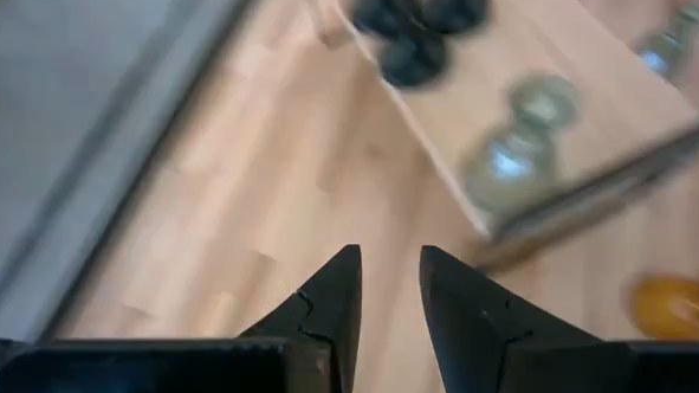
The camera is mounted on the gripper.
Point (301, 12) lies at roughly 23.3 inches from the camera.
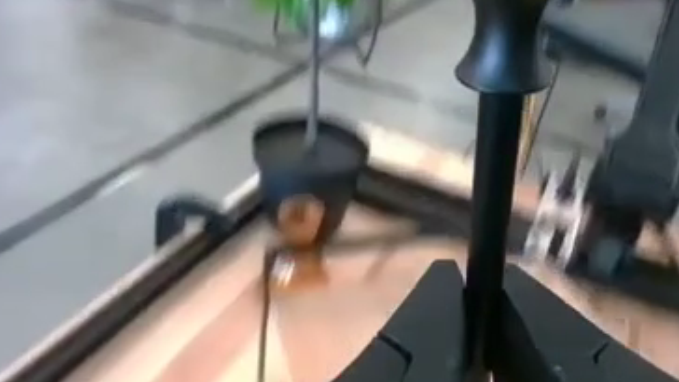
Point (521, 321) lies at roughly 3.1 inches from the camera.
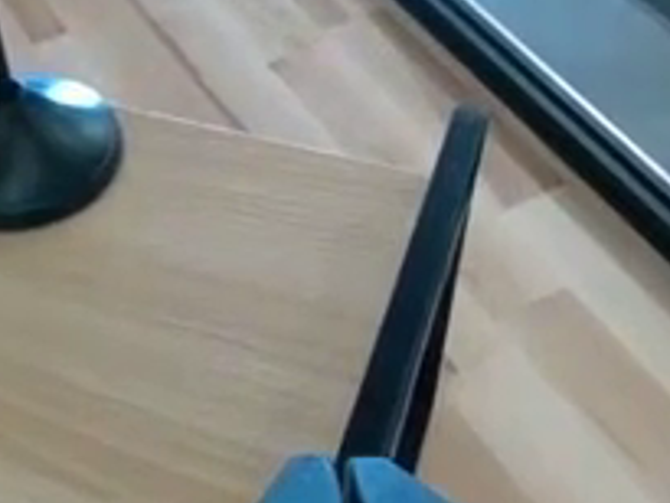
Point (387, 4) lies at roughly 26.1 inches from the camera.
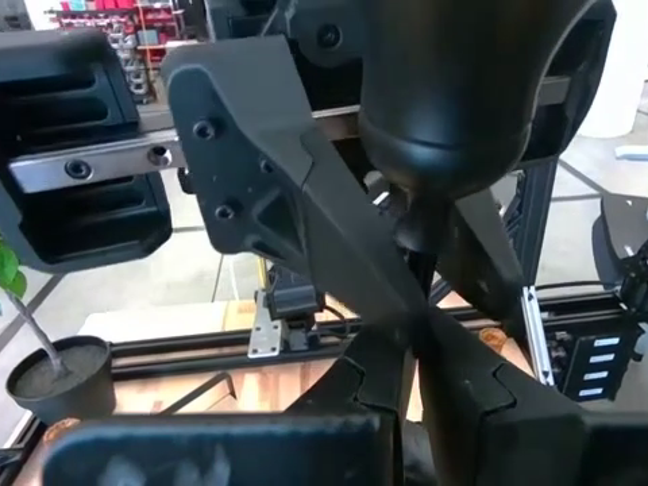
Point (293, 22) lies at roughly 4.9 inches from the camera.
